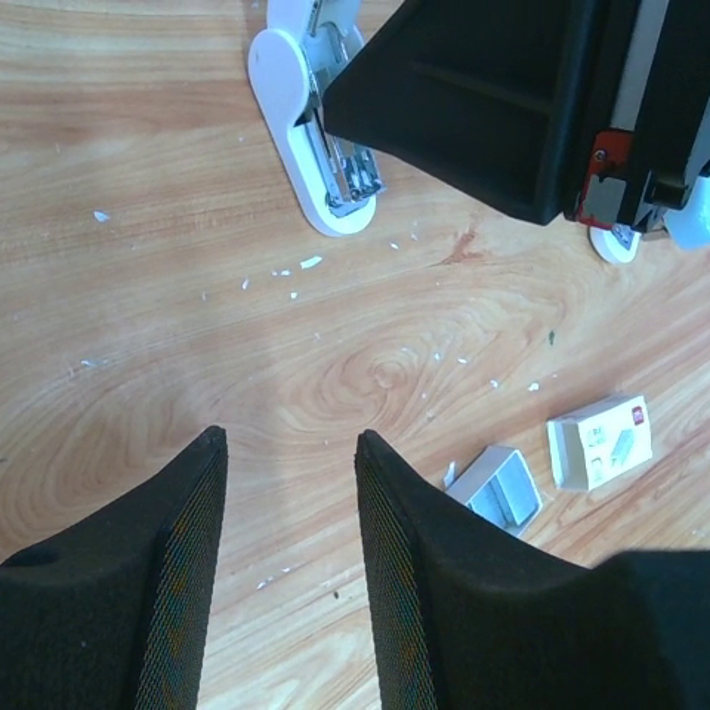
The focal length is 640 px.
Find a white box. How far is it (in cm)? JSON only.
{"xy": [601, 435], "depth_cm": 27.5}
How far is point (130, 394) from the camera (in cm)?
17.7
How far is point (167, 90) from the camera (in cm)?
18.5
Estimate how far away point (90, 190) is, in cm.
17.2
